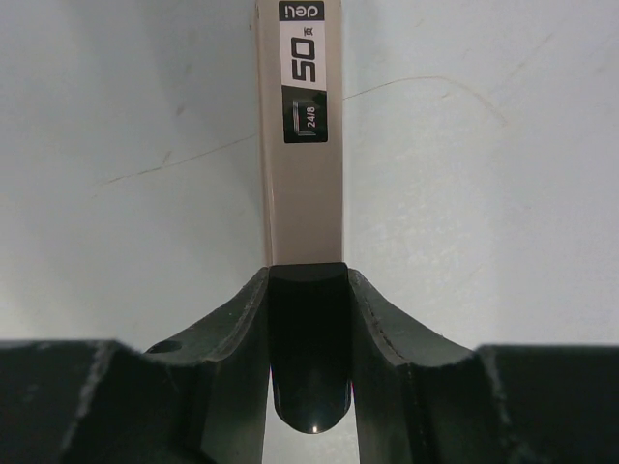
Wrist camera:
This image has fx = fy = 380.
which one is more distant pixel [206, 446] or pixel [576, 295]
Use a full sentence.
Ranking pixel [206, 446] and pixel [576, 295] by depth, the farther comes out as pixel [576, 295].
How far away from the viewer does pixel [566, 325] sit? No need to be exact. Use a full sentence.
The distance between the lens and pixel [566, 325] is 20cm.
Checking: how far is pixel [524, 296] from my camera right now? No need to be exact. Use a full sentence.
Pixel [524, 296] is at a depth of 19cm.
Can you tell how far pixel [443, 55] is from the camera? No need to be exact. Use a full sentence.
Along the camera's viewing axis, pixel [443, 55] is 14cm out.
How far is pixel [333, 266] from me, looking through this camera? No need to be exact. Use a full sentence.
The camera sees pixel [333, 266] at a depth of 12cm.
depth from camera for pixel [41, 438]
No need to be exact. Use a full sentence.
The image puts pixel [41, 438] at a depth of 3cm.
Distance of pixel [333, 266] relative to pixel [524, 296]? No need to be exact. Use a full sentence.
Taking depth into account, pixel [524, 296] and pixel [333, 266] are 12cm apart.
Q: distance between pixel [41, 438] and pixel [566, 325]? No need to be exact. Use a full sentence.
Pixel [41, 438] and pixel [566, 325] sit about 23cm from each other.
